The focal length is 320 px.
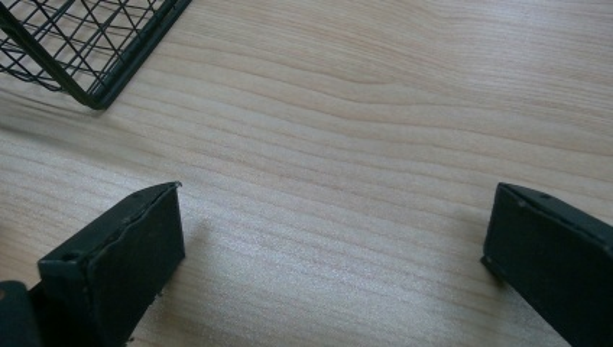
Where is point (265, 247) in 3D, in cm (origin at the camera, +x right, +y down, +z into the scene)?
(-1.2, 2.3, 9.6)

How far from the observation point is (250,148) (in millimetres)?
112

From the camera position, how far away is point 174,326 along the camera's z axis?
8.7 centimetres

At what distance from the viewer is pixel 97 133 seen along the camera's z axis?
11.6cm

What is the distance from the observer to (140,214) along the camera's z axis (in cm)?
6.6

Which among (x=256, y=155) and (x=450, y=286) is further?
(x=256, y=155)

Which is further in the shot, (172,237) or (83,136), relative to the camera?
(83,136)

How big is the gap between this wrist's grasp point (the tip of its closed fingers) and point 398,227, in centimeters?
2.6

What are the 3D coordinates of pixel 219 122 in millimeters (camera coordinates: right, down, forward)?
(-33, -19, 118)

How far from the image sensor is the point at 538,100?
0.121 metres

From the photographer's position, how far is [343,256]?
9.5 cm

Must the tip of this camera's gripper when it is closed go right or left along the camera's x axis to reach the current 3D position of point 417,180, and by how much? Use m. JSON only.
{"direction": "right", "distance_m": 0.029}

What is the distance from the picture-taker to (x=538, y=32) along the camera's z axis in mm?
139

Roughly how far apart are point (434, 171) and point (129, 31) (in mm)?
142

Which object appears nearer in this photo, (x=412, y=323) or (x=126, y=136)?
(x=412, y=323)

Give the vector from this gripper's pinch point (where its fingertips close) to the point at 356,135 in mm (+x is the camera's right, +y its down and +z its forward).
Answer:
(9, -20, 2)

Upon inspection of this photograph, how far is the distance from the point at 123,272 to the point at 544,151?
0.134 meters

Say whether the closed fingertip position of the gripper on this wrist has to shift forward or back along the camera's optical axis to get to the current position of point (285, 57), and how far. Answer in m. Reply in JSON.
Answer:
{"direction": "forward", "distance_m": 0.020}

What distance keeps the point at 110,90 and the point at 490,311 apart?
0.151 m

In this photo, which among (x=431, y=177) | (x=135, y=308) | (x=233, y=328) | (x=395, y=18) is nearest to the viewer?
(x=135, y=308)

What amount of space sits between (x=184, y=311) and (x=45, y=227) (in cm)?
5.5

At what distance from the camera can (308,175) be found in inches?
4.23

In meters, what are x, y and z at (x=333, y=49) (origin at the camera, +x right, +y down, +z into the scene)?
(0.012, -0.053, 0.134)

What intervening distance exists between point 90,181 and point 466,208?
12.6cm

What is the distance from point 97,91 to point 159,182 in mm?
47

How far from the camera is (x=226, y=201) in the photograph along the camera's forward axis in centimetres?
10.4

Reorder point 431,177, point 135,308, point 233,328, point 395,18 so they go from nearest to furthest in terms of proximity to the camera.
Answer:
point 135,308
point 233,328
point 431,177
point 395,18
